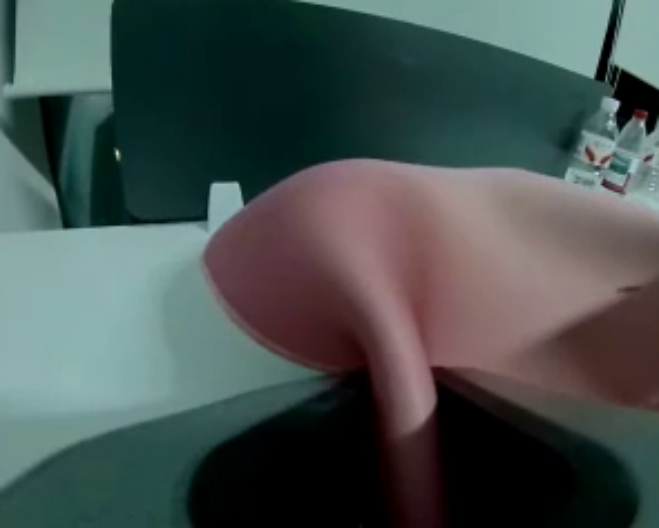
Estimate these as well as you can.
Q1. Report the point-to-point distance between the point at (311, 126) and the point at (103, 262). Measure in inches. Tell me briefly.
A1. About 10.5 in.

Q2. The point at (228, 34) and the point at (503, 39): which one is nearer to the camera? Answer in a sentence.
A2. The point at (228, 34) is closest.

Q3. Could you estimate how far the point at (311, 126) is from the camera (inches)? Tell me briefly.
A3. Estimated at 14.4 in.

